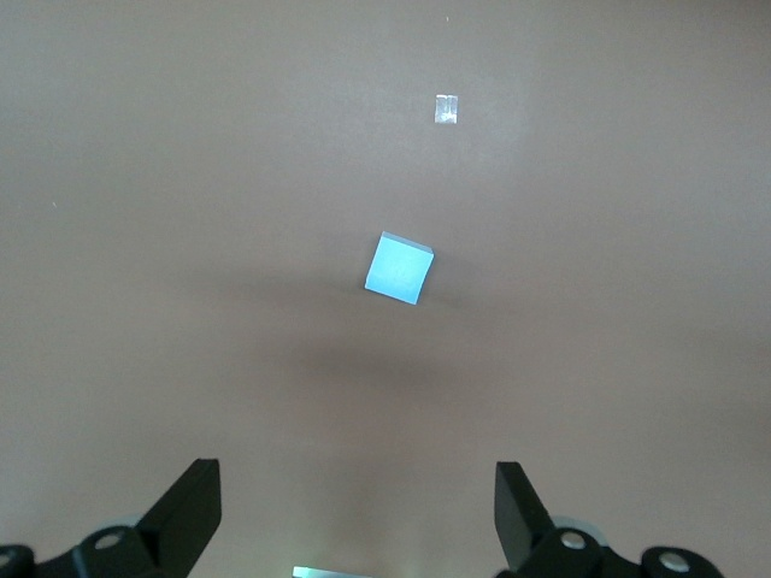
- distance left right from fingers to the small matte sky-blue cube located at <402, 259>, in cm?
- 2.5 centimetres to the right
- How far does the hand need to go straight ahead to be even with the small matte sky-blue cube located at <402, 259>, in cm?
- around 36.6 centimetres
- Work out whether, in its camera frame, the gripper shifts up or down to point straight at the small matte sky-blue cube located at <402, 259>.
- up
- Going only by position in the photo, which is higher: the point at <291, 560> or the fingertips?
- the fingertips
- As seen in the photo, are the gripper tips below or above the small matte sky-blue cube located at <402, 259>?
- below
